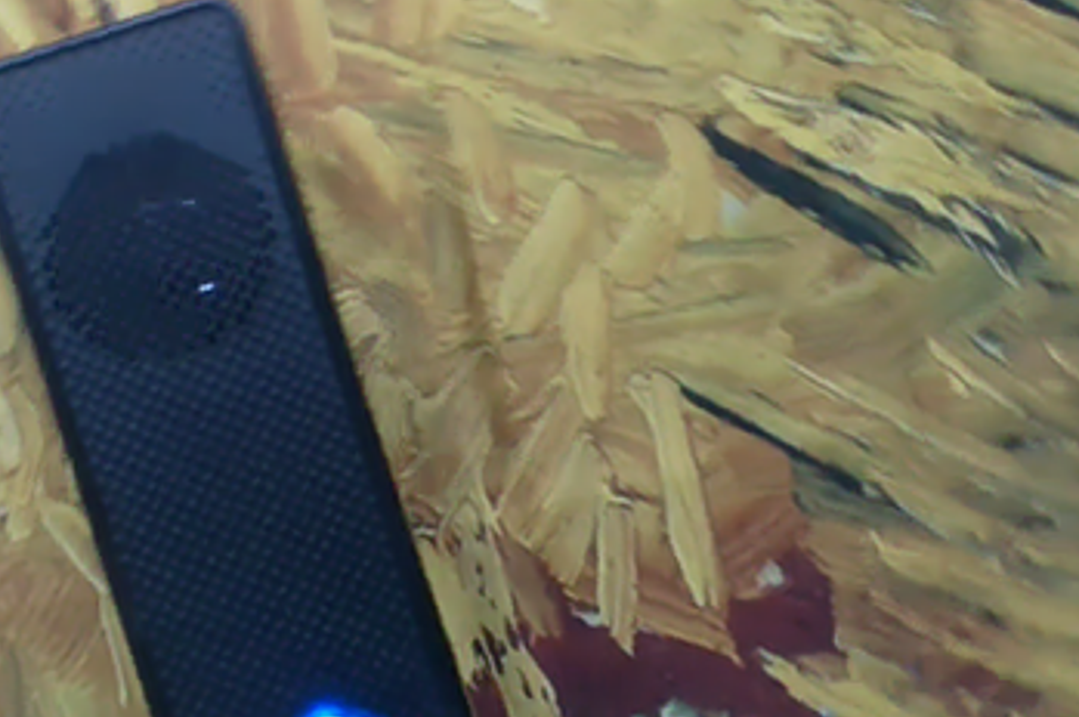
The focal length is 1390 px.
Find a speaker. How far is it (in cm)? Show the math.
Location: (276, 610)
Edges: (74, 466), (353, 375)
Apparent span = sqrt((353 - 74)^2 + (466 - 375)^2) = 293 px
Actual span: about 5.5 cm
Distance = focal length * actual span / apparent span = 1390 * 5.5 / 293 = 26.1 cm
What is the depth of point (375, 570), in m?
0.27
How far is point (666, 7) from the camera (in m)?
0.33
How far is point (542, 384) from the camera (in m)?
0.33
